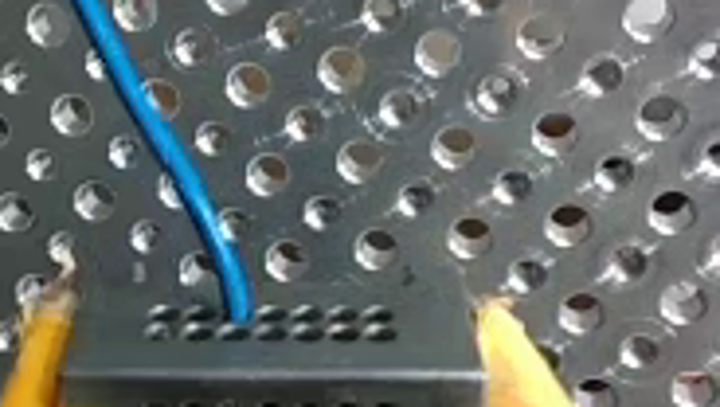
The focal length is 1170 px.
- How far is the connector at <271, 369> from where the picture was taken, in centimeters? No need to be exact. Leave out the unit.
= 11
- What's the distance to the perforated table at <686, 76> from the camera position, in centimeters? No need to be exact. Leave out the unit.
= 24
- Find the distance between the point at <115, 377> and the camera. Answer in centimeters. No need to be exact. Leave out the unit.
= 11
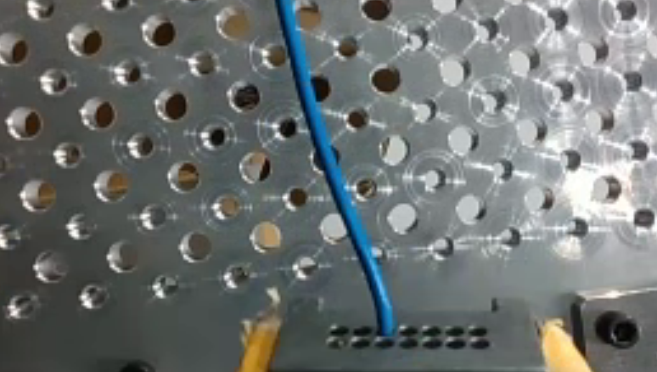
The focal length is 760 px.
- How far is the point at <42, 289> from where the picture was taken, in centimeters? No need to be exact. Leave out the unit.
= 22
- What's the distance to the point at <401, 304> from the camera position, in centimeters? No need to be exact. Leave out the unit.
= 22
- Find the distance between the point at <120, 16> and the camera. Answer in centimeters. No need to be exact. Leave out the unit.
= 22
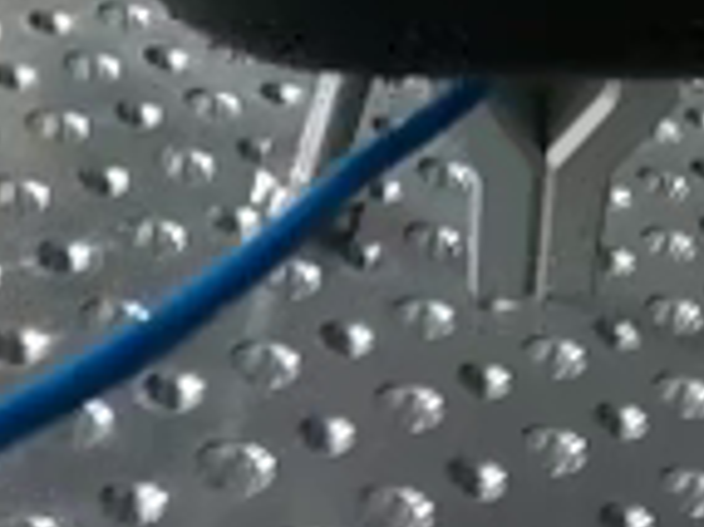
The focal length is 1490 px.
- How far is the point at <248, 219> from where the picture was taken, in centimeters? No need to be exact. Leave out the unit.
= 22
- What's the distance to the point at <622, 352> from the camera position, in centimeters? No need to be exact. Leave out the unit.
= 22
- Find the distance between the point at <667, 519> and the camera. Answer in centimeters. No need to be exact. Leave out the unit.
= 19
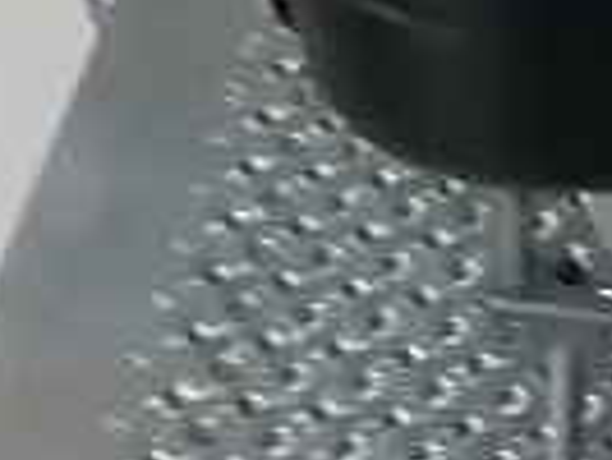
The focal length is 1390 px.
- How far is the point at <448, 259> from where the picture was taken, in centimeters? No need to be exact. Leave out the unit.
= 40
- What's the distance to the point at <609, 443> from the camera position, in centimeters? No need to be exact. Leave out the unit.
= 36
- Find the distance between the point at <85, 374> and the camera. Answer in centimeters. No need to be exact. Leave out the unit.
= 40
